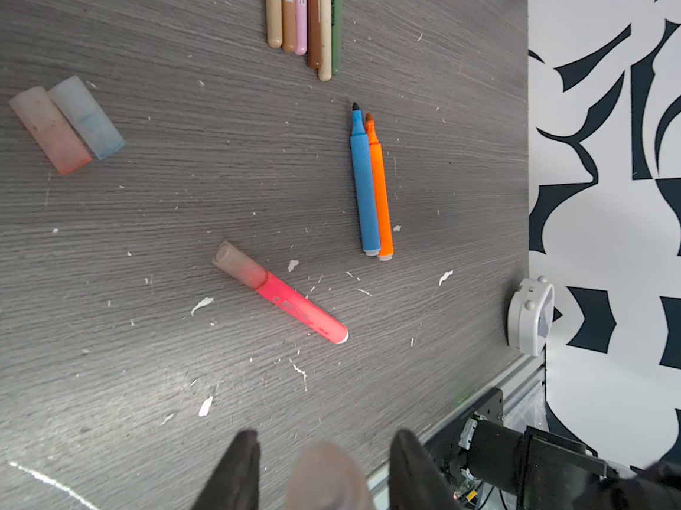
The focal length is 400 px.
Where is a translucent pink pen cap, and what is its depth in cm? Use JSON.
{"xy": [230, 258], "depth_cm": 25.1}
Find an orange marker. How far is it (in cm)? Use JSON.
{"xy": [371, 133], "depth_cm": 34.6}
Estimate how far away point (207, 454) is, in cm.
25.2
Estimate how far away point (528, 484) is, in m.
0.403
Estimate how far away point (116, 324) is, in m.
0.213
